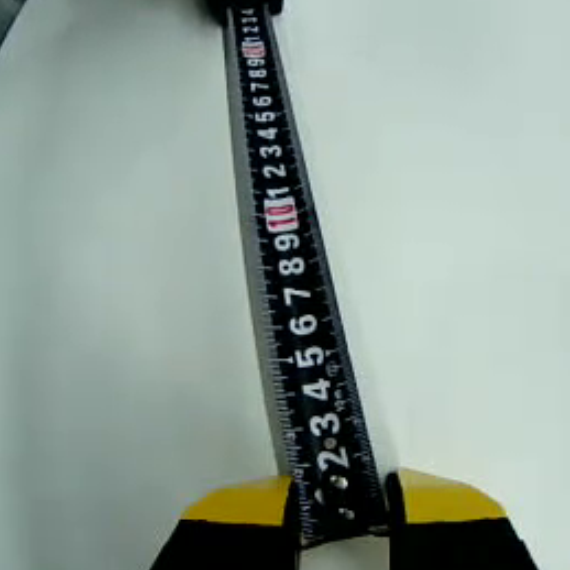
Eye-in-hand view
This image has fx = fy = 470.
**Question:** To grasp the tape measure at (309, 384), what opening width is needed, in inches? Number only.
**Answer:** 1

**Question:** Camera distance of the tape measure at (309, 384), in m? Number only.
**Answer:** 0.13

